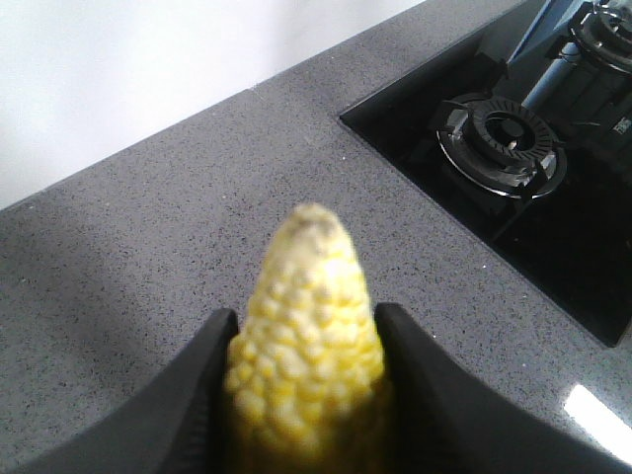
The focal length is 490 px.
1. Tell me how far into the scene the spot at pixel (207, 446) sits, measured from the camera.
Around 0.088 meters
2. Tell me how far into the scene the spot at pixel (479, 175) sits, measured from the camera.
Around 0.593 meters
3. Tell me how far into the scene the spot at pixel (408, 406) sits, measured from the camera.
Around 0.092 meters
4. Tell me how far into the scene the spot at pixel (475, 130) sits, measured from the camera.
Around 0.604 meters
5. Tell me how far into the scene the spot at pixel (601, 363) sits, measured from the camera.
Around 0.494 meters
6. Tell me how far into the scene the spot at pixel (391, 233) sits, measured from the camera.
Around 0.534 meters
